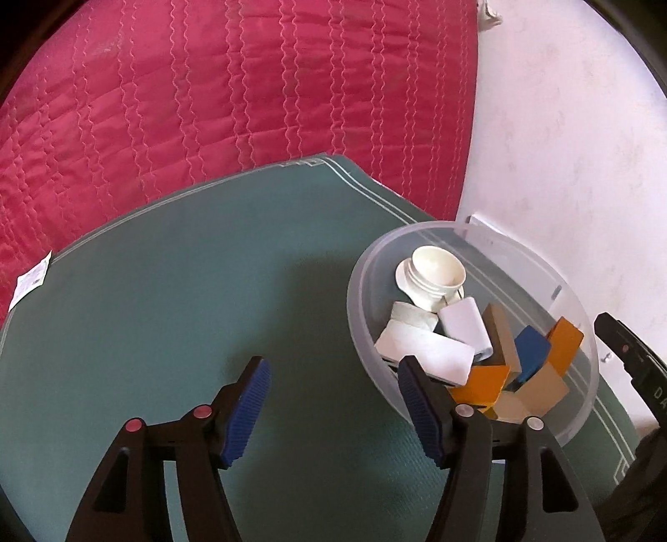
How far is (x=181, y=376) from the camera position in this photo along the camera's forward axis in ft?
0.507

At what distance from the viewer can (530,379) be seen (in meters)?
0.133

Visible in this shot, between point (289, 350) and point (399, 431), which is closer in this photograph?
point (399, 431)

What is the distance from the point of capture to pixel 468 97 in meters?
0.517

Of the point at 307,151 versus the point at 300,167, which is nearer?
the point at 300,167

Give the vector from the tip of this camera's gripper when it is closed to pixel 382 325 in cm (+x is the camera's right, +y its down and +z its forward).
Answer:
(3.1, -1.3, 3.6)

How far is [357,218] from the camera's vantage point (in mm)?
299

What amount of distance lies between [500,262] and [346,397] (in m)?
0.215

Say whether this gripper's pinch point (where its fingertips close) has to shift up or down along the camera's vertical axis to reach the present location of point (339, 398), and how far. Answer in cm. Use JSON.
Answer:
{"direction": "down", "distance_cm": 3.1}

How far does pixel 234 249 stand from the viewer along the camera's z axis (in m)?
0.255

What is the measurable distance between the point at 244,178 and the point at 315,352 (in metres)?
0.360

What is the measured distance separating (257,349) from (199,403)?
0.058m

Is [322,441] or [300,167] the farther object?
[300,167]

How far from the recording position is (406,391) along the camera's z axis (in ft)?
0.326

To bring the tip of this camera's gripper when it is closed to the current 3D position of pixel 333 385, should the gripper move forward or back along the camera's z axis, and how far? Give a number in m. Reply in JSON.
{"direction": "forward", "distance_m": 0.026}

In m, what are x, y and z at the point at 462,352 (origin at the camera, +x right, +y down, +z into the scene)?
(0.074, 0.035, 0.135)

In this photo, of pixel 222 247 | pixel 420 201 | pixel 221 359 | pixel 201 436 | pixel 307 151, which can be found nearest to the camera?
pixel 201 436

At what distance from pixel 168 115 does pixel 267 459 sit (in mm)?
508

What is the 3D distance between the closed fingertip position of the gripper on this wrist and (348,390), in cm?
3.7

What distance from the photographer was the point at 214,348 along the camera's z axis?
6.81 inches

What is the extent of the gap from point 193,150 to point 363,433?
0.496 meters

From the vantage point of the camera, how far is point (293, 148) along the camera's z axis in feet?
1.490

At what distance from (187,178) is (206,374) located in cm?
40.2

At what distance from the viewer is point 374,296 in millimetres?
179

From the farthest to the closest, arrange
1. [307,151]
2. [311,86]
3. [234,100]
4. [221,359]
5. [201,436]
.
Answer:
[307,151]
[311,86]
[234,100]
[221,359]
[201,436]

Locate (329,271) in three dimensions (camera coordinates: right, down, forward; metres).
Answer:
(-0.006, -0.019, 0.232)

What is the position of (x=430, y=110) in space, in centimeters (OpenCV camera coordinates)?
(24.3, -46.7, 50.7)
